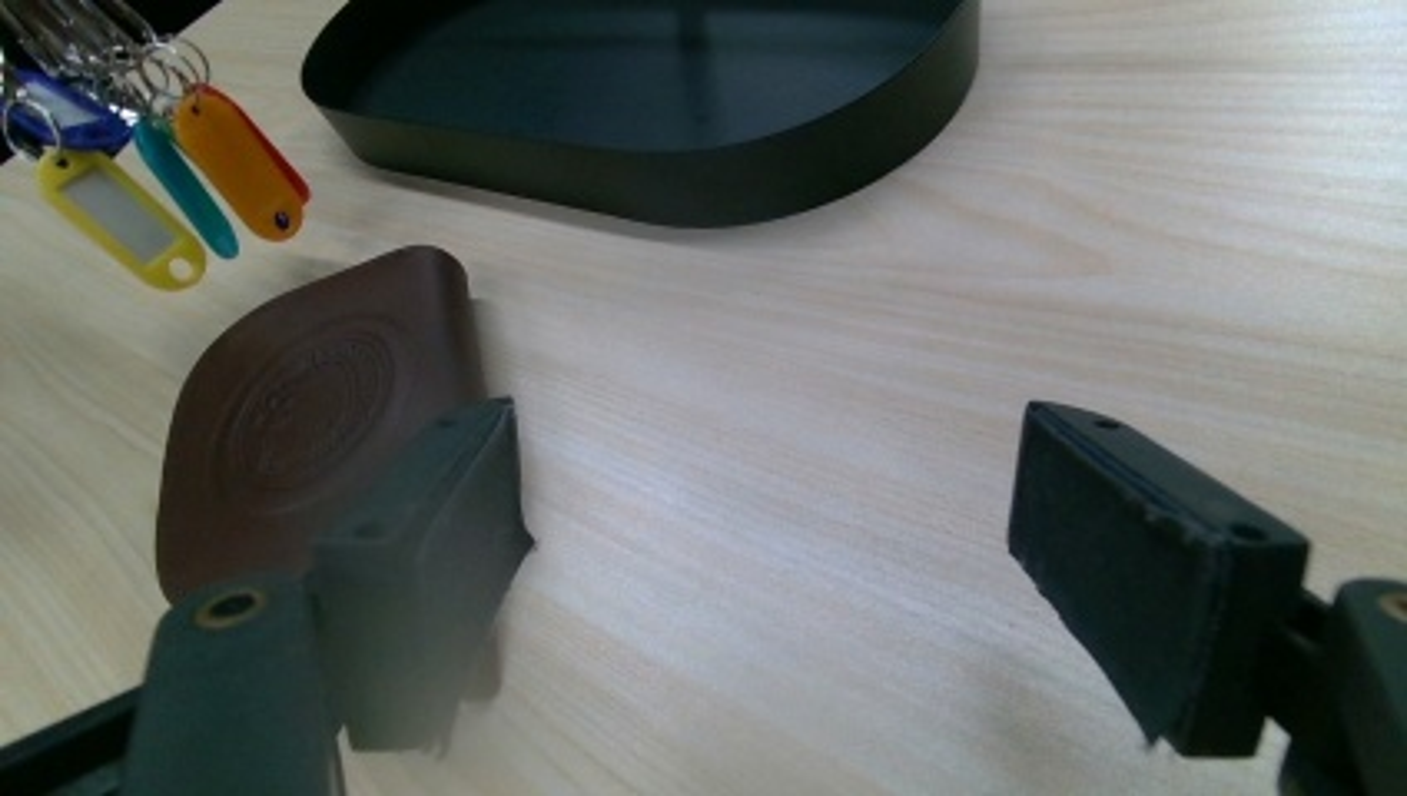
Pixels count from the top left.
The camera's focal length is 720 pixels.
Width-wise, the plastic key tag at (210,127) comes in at 0.020 metres.
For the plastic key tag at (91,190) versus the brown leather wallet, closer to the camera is the brown leather wallet.
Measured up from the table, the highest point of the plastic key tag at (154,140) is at 0.069 metres.
